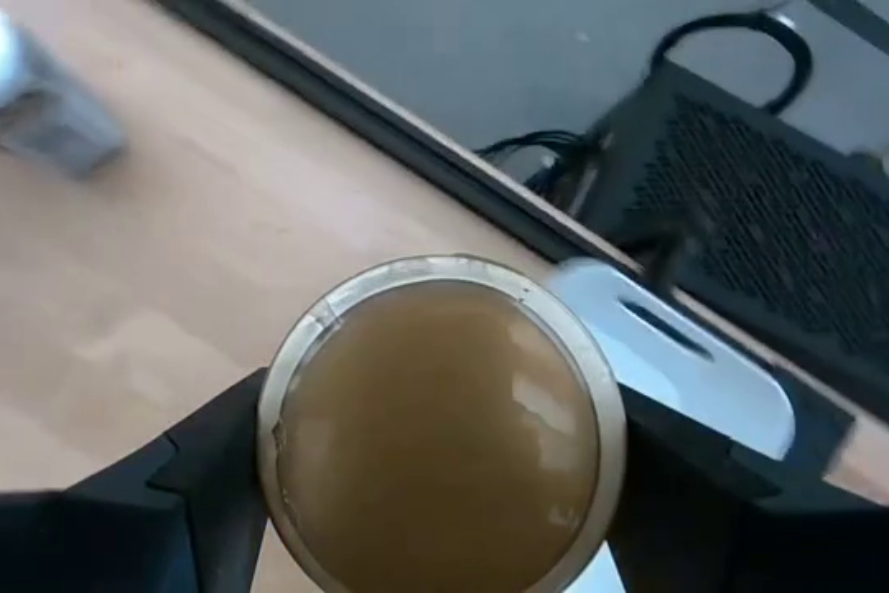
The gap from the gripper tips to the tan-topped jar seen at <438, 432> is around 29 millimeters.
